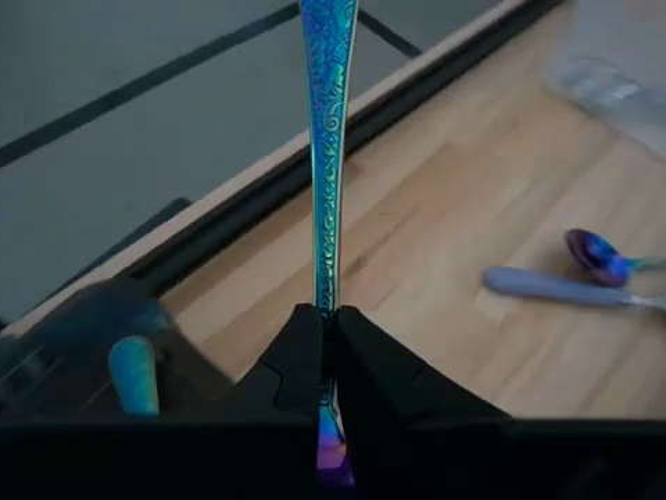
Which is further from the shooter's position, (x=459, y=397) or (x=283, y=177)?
(x=283, y=177)

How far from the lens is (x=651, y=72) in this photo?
0.454m

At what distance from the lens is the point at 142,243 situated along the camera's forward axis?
26.7 centimetres

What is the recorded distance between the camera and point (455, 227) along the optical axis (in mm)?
329

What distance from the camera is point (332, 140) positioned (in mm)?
100

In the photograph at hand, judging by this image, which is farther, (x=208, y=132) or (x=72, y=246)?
(x=208, y=132)

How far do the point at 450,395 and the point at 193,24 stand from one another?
1921 millimetres

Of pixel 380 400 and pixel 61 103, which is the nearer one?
pixel 380 400

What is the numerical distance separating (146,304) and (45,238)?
3.743 ft

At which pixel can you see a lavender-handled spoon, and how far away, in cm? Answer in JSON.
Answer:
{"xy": [597, 295], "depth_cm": 31.1}

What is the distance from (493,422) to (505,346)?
269 millimetres

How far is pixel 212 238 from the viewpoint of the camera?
271 millimetres

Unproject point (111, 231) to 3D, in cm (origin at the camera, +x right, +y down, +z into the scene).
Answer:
(-61.6, -5.2, 119.7)

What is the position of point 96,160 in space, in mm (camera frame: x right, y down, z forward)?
(-720, -273, 1305)

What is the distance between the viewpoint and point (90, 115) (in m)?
1.396

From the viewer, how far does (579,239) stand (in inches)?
12.36

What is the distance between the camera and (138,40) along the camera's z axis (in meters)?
1.578

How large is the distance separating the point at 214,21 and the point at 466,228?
5.642ft

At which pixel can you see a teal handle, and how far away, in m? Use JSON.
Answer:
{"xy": [329, 125], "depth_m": 0.100}
